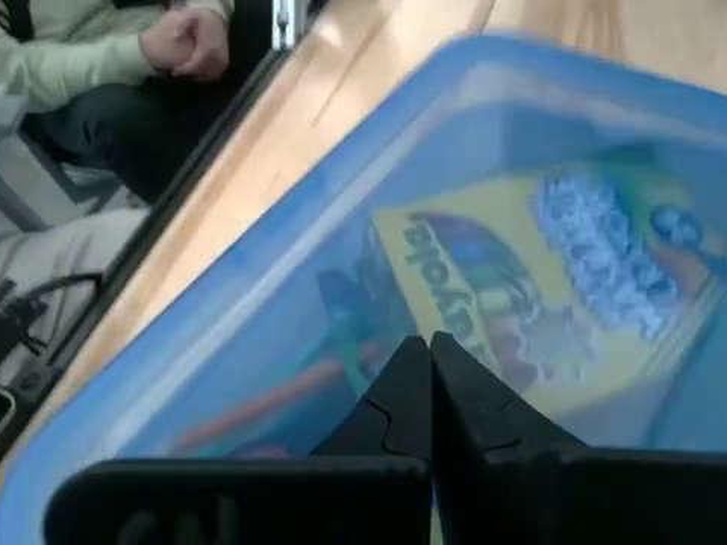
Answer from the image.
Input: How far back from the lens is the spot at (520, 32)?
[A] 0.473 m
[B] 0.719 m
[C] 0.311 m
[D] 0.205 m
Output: [C]
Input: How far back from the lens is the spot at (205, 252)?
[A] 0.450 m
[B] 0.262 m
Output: [B]
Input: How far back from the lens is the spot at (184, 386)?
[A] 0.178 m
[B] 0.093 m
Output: [A]
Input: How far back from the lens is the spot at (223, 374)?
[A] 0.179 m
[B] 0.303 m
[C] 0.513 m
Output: [A]
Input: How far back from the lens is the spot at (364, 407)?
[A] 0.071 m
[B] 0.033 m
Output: [A]
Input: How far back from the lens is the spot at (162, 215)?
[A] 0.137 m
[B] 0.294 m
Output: [B]
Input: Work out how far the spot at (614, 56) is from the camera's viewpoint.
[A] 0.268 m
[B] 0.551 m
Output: [A]
